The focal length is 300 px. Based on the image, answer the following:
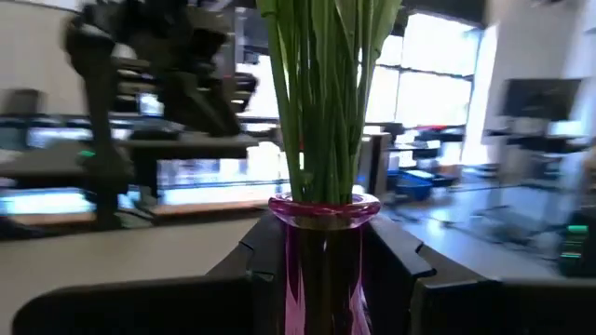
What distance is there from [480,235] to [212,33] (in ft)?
11.24

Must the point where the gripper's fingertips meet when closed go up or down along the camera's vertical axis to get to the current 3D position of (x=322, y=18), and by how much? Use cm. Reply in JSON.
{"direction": "up", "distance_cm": 6.0}

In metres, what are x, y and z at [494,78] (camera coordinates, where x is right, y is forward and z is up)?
(2.549, 4.006, 1.187)

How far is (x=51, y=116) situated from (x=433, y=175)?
14.006ft

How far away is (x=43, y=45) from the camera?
253.5 cm

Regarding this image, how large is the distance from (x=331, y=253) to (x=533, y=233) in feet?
12.52

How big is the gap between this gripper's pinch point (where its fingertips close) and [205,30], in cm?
30.2

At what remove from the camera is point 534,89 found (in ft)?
9.47

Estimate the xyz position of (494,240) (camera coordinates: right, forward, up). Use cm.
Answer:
(188.1, 295.8, -72.4)

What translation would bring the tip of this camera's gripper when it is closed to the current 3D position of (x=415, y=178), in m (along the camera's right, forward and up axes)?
(1.448, 3.808, -0.123)

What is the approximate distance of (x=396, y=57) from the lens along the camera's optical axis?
4001mm

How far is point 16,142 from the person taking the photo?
2.37m

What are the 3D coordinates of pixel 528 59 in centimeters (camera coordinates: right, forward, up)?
(283.0, 376.0, 136.3)

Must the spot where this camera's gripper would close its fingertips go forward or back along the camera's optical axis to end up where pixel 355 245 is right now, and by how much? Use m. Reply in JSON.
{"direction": "back", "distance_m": 0.021}

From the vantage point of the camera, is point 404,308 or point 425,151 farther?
point 425,151

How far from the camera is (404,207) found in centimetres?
371.5

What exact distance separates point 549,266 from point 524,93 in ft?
5.34

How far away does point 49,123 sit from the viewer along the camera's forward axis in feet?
8.41

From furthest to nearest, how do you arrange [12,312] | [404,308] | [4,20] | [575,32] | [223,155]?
1. [575,32]
2. [4,20]
3. [223,155]
4. [12,312]
5. [404,308]

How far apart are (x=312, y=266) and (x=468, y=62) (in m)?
4.86

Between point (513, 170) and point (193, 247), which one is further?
point (513, 170)

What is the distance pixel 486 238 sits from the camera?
9.817 feet

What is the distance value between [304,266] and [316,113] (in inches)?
1.75

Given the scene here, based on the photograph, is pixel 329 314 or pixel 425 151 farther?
pixel 425 151

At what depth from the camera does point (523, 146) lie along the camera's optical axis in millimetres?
2947

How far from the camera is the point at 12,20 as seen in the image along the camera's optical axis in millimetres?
2441

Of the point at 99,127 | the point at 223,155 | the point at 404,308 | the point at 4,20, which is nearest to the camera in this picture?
the point at 404,308
